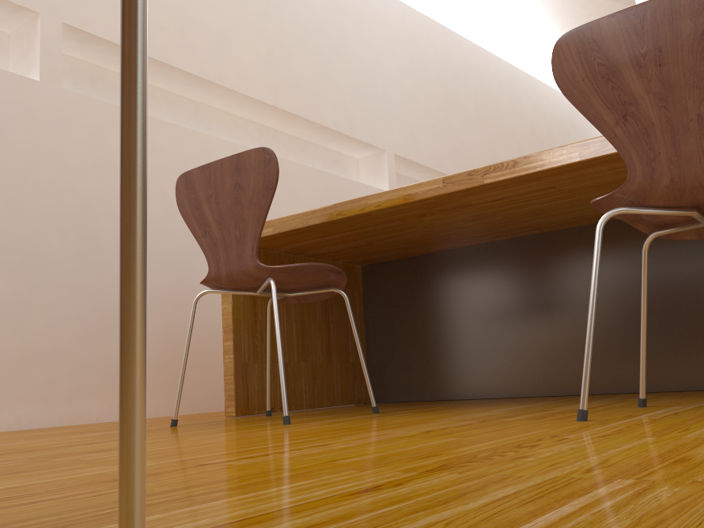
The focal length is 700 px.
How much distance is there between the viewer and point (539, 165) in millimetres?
1681

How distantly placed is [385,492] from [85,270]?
2.21 metres

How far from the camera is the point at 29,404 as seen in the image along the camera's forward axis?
90.3 inches

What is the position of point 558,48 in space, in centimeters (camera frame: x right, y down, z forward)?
(38, -39, 128)

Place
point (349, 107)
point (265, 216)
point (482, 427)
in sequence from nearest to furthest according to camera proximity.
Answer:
point (482, 427) → point (265, 216) → point (349, 107)

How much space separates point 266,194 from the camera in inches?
69.4

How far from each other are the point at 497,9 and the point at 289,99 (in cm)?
296

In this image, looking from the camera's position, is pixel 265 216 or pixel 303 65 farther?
pixel 303 65

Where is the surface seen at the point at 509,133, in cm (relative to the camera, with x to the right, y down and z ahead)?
(131, -108, 585)

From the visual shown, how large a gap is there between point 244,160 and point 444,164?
321 centimetres

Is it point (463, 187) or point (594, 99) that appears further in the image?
point (463, 187)

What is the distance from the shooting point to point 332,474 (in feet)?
2.25

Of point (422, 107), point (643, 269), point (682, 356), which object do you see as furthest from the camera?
point (422, 107)

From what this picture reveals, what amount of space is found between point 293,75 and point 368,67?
0.75 m

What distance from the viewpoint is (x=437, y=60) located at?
4.99m

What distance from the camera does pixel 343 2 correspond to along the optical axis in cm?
414

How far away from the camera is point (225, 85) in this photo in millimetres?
3247

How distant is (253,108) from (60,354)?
1637mm

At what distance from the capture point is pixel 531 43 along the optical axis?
6.46 metres

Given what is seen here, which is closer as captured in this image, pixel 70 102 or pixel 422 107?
pixel 70 102

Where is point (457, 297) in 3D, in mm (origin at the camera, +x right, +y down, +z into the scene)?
(392, 125, 2601)

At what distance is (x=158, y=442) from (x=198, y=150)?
196 centimetres

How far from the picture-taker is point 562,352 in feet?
7.67
